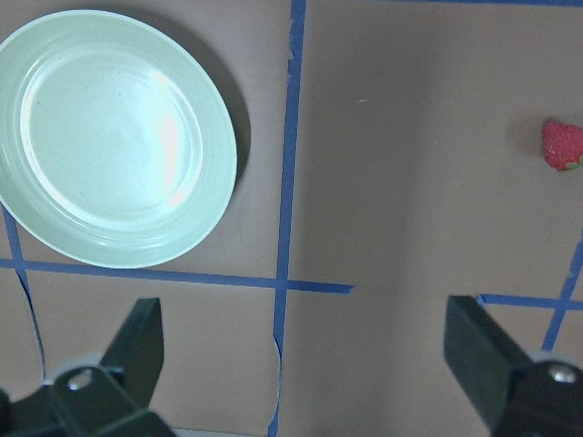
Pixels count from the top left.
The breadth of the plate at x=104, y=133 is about 19.6cm.
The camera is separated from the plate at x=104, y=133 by 36.5cm.
